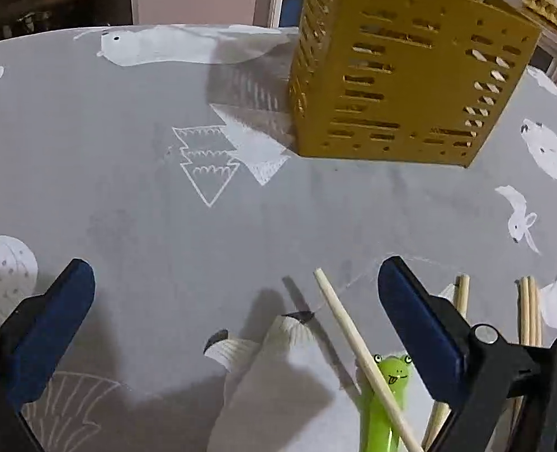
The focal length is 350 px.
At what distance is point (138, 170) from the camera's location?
0.193 meters

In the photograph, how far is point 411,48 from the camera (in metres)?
0.163

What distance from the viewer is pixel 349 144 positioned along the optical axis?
0.729 feet

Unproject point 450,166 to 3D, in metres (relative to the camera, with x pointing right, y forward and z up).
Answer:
(0.138, 0.249, 0.042)

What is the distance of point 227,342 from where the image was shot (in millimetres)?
152

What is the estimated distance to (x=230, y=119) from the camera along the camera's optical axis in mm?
231

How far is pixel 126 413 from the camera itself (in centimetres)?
12.4

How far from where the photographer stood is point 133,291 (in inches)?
6.11

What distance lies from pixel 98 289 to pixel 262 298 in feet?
0.264

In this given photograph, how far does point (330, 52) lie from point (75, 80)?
0.667 ft

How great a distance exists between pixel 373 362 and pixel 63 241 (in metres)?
0.167

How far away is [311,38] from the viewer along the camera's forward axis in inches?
7.41

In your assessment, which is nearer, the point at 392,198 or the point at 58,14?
the point at 392,198

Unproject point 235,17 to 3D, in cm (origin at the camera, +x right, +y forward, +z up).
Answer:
(-14.8, 113.8, 79.2)

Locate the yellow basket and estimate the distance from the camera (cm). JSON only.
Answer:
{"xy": [407, 60], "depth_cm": 17.0}

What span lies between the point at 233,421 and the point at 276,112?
8.03 inches

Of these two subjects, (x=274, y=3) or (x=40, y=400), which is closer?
(x=40, y=400)

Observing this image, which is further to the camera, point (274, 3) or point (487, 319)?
point (274, 3)
